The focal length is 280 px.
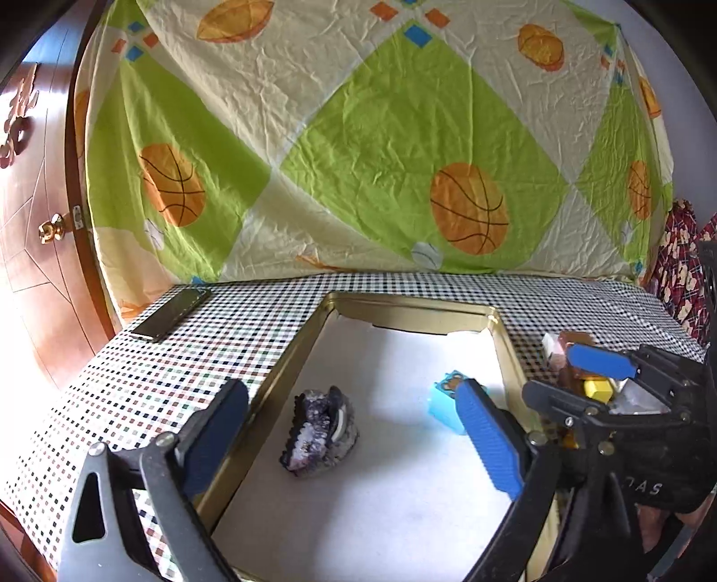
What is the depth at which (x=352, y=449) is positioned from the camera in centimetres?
18.2

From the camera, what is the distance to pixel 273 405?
0.656ft

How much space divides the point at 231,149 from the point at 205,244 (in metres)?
0.17

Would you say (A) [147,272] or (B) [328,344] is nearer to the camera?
(B) [328,344]

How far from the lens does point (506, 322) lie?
340 millimetres

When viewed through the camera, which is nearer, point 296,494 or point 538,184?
point 296,494

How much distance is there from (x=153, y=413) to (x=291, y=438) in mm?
162

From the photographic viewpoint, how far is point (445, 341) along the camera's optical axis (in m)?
0.30

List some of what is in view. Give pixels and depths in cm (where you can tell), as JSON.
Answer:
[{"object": "dark flat phone-like slab", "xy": [173, 314], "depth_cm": 37.0}, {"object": "shallow gold tin tray", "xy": [291, 358], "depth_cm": 23.7}, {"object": "bench", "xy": [188, 358], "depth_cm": 28.5}, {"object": "wrinkled bedsheet", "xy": [359, 148], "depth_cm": 35.7}, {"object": "wooden door", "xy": [32, 233]}, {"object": "purple crystal geode", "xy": [321, 432], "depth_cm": 16.4}]

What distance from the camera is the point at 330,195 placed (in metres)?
0.41

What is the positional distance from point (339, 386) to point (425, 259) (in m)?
0.31

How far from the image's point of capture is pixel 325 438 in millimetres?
159

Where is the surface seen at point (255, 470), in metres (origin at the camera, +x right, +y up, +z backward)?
(-0.068, -0.116, -0.161)

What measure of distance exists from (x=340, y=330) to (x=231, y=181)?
0.994 ft

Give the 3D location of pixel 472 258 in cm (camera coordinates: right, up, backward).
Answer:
(22.0, 8.5, -45.3)

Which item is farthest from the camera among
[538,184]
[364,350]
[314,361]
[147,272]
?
[147,272]

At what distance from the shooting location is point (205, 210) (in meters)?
0.40

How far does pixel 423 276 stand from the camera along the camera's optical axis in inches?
19.01
